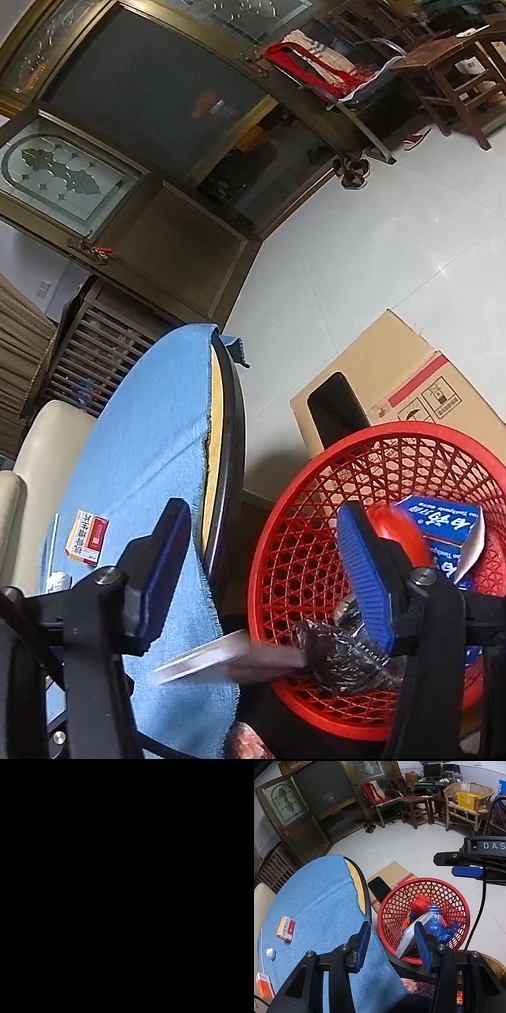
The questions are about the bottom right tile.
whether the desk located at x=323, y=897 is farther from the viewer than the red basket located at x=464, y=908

yes

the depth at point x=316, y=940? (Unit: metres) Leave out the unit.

0.280

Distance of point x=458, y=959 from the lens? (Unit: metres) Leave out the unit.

0.057

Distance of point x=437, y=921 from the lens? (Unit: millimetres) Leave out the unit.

307

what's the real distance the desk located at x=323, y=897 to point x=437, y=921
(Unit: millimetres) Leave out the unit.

376

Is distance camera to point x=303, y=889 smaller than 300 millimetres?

no

